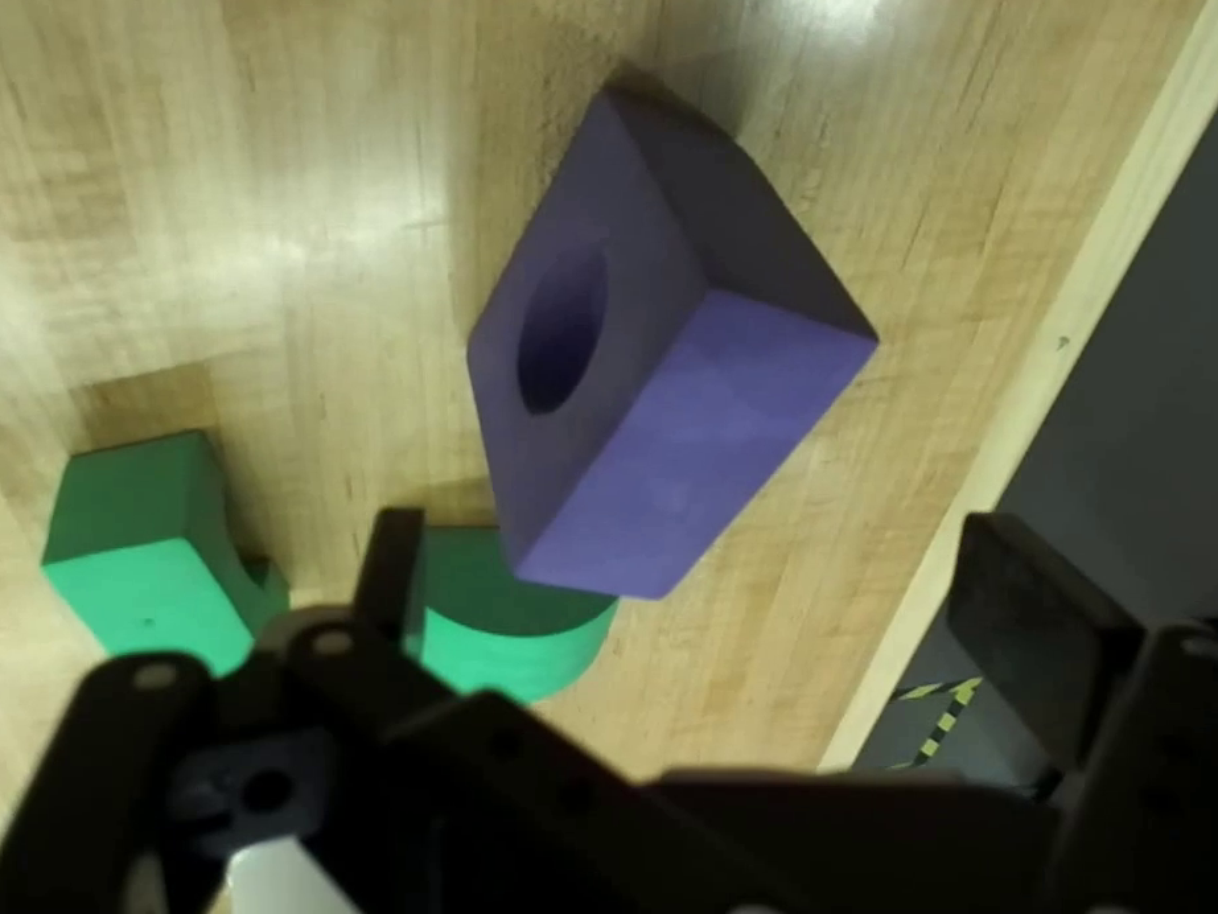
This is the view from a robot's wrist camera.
Input: Along the image's horizontal, which way should someone push the purple block at (x=675, y=341) to move it toward the small green block at (x=147, y=572), right or left?
Output: left
Input: If the small green block at (x=147, y=572) were pushed toward the right edge of the photo, would it get horizontally farther from the purple block at (x=675, y=341)?
Output: no
